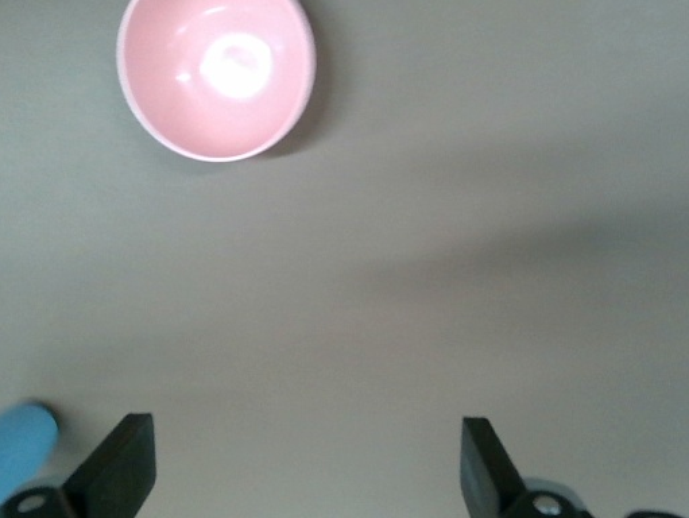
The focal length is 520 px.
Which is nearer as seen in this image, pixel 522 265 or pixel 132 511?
pixel 132 511

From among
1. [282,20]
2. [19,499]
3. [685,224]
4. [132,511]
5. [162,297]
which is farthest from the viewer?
[162,297]

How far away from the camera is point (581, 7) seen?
37.2 cm

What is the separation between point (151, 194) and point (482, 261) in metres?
0.283

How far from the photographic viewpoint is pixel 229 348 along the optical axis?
475 mm

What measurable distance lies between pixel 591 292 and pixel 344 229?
0.212 m

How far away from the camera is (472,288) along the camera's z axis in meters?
0.440

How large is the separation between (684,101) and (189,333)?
44.7 cm

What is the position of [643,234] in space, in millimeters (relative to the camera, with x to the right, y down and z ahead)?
(241, -20, 415)

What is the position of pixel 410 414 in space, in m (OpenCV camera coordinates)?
(0.060, 0.142, 0.480)

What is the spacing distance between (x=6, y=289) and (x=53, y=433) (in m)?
0.145

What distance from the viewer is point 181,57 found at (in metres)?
0.384

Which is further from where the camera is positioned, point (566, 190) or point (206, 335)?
point (206, 335)

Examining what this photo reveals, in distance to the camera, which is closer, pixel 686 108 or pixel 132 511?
pixel 132 511

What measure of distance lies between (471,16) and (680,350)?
32.6 cm

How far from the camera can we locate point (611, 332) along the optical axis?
17.36 inches

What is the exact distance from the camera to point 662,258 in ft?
1.376

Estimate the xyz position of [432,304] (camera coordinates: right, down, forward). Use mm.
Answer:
(75, 38, 447)

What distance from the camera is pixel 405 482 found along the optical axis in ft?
1.643

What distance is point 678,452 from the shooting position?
1.537 ft

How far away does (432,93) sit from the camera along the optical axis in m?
0.398

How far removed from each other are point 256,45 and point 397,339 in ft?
0.874

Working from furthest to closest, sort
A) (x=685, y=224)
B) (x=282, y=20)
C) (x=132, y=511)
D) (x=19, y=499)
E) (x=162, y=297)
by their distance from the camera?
(x=162, y=297), (x=685, y=224), (x=282, y=20), (x=132, y=511), (x=19, y=499)
